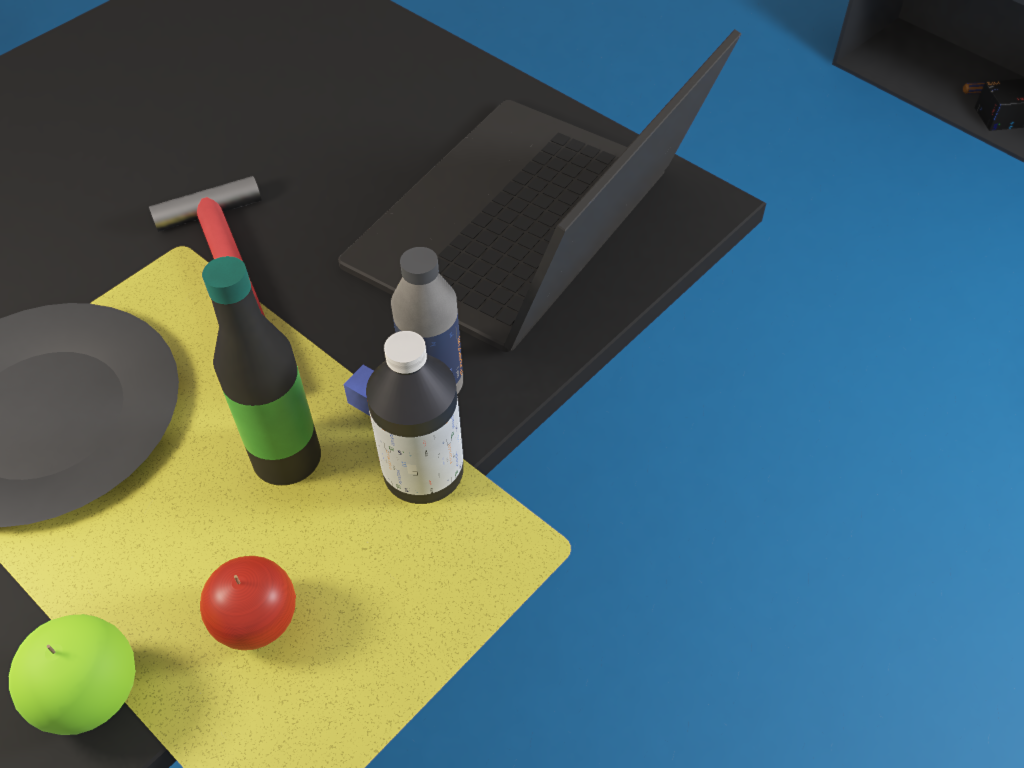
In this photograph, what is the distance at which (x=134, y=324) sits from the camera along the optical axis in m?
0.971

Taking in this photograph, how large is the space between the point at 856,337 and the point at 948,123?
0.681 m

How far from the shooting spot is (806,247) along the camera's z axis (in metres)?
2.008

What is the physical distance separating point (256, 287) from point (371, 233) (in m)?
0.127

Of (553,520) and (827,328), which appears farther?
(827,328)

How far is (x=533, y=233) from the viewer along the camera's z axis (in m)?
1.039

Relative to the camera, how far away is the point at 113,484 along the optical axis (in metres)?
0.862

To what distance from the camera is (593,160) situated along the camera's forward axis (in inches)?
43.60

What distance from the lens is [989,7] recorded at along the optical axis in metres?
2.280

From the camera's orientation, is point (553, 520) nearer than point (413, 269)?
No

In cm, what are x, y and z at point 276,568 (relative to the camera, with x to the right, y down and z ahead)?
(-17.7, 13.8, 77.1)

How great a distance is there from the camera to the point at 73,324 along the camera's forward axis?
3.199ft

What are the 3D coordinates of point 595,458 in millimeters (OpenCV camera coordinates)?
(139, 124, 1716)

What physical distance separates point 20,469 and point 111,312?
0.176 meters

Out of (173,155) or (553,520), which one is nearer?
(173,155)

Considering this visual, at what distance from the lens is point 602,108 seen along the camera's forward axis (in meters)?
2.279

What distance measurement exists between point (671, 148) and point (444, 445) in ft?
1.382
